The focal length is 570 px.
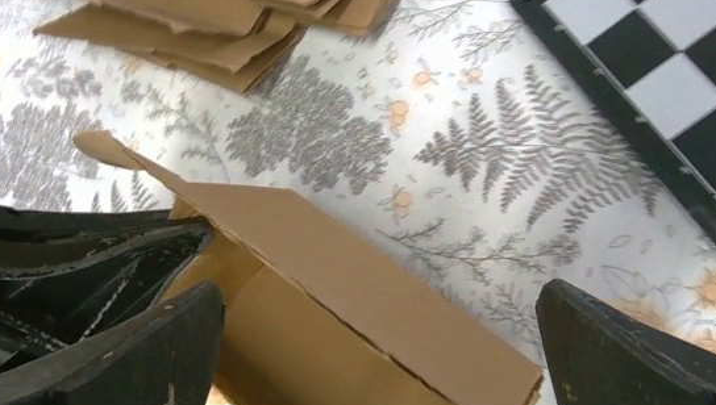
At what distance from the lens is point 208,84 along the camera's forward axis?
420 millimetres

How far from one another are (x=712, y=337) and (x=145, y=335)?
0.964ft

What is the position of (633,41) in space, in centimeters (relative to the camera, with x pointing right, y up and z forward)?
(15.2, 8.9, 30.8)

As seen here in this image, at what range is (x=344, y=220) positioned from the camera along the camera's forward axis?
366mm

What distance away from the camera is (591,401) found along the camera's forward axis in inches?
4.22

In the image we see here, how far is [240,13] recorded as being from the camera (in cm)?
38.3

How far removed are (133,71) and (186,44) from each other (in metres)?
0.088

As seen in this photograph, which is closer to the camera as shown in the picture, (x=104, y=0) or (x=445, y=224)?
(x=445, y=224)

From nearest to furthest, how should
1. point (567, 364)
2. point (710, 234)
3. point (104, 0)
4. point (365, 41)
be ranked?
point (567, 364)
point (710, 234)
point (365, 41)
point (104, 0)

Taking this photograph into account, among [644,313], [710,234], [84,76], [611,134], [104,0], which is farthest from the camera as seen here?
[84,76]

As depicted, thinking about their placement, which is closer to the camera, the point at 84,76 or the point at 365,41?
the point at 365,41

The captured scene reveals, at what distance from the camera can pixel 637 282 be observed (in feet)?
0.995

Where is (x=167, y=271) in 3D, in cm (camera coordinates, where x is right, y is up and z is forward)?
(-9.2, -3.4, 27.9)

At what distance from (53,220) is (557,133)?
267mm

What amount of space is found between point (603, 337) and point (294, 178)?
29.7cm

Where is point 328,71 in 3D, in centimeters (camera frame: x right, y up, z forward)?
(-2.0, 8.8, 39.0)

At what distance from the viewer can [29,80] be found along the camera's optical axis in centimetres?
47.8

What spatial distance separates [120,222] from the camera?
261mm

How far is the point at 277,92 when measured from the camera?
1.313 feet

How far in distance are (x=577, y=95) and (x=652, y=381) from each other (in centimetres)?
28.0

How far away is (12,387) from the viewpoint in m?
0.080

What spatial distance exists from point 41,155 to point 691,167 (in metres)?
0.456

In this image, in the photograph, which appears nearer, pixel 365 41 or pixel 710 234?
pixel 710 234
